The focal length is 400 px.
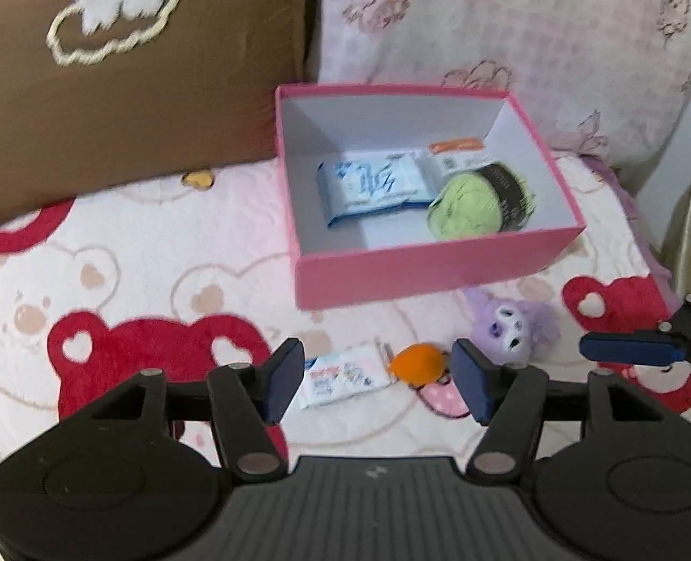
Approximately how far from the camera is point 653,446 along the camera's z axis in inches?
2.02

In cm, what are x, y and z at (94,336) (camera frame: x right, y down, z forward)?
(-25.9, 6.1, 35.3)

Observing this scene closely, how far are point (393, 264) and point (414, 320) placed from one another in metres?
0.10

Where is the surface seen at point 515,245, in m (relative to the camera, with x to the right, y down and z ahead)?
(0.156, -0.031, 0.346)

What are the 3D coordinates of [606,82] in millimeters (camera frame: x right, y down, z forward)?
(360, -271, 420)

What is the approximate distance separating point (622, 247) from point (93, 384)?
2.179ft

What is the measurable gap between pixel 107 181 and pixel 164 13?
211 mm

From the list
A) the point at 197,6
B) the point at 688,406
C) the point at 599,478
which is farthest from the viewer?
the point at 688,406

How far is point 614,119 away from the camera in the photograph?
46.9cm

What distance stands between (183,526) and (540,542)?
5.1 cm

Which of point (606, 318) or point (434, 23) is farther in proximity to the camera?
point (606, 318)

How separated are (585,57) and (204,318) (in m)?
0.55

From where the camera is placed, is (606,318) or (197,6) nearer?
(197,6)

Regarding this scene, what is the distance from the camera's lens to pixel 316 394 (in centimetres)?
34.6

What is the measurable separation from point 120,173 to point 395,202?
0.32 meters

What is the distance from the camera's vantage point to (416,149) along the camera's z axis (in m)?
0.50

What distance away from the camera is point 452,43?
1.242 ft

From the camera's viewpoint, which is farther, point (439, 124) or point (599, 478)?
point (439, 124)

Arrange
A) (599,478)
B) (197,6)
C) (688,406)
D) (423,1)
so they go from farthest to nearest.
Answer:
(688,406), (423,1), (197,6), (599,478)

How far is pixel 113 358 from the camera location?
347 millimetres

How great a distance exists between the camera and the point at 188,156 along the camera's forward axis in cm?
41.8

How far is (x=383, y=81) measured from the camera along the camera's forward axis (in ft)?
1.35

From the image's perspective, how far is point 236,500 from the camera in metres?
0.05
